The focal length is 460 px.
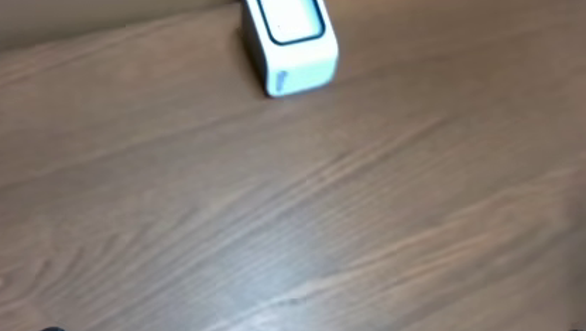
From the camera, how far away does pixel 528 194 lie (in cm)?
55.6

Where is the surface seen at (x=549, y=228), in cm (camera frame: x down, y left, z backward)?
(7.6, -31.1, -53.9)

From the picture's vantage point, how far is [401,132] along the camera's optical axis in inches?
22.36

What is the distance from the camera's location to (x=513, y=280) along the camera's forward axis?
0.497 m

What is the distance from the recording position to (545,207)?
1.812 feet

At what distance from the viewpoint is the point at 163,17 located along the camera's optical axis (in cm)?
59.4

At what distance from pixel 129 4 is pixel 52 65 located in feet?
0.373

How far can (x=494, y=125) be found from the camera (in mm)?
601

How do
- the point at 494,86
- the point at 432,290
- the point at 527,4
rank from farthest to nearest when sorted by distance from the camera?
the point at 527,4 > the point at 494,86 > the point at 432,290

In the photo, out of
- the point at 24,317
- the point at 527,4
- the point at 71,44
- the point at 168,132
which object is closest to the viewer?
the point at 24,317

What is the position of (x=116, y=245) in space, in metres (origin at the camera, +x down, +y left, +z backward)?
(0.078, 0.170, -0.445)

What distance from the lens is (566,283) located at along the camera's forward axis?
50.6cm

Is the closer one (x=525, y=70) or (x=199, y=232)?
(x=199, y=232)

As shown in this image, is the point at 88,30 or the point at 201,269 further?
the point at 88,30

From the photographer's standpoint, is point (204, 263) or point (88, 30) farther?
point (88, 30)

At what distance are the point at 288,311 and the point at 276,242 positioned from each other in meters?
0.072

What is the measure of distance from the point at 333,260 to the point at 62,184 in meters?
0.285

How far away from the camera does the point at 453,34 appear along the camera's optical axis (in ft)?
2.195

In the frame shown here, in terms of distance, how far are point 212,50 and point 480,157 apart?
360 millimetres

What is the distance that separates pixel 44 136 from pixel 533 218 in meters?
0.560

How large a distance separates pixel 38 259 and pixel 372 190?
1.131ft

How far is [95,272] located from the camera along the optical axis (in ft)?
1.410

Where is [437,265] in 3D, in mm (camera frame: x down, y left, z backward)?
(109, -157, -491)
